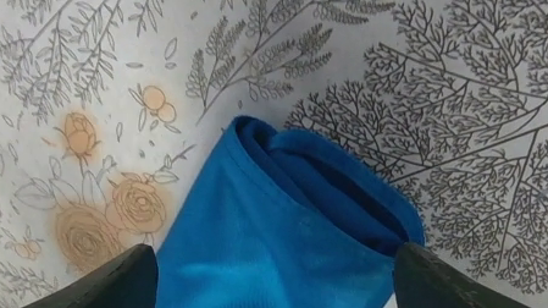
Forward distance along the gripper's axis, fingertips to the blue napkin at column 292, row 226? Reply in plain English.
0.019 m in the pointing direction.
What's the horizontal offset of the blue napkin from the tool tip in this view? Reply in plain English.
From here, 0.006 m to the right.
